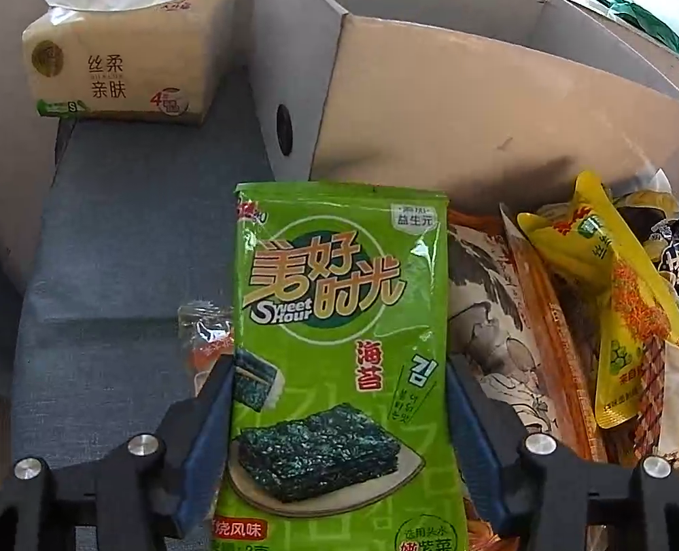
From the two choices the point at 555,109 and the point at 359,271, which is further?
the point at 555,109

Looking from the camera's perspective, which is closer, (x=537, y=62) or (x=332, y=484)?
(x=332, y=484)

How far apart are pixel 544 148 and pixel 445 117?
7.3 centimetres

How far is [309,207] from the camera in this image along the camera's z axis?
0.13 meters

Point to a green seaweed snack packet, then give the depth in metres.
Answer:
(340, 382), 0.110 metres

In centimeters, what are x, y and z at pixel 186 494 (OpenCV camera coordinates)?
(-3.0, 4.3, 6.9)

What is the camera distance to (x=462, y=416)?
3.77 inches

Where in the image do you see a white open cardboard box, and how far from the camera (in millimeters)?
(487, 104), 163 millimeters

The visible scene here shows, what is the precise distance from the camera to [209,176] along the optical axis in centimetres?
22.7

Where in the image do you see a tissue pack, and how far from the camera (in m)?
(119, 56), 0.202 m

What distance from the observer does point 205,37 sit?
0.687ft

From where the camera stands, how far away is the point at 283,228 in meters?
0.13

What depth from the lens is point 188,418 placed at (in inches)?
3.45

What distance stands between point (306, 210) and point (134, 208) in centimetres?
12.5

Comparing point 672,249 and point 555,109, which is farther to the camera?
point 672,249

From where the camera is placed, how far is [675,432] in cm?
11.6

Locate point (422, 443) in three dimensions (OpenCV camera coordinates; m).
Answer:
(0.022, 0.045, 0.103)

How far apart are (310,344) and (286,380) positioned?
0.039 feet

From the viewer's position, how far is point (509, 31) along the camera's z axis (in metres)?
0.34

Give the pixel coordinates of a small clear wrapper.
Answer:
[204, 334]

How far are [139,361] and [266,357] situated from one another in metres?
0.08
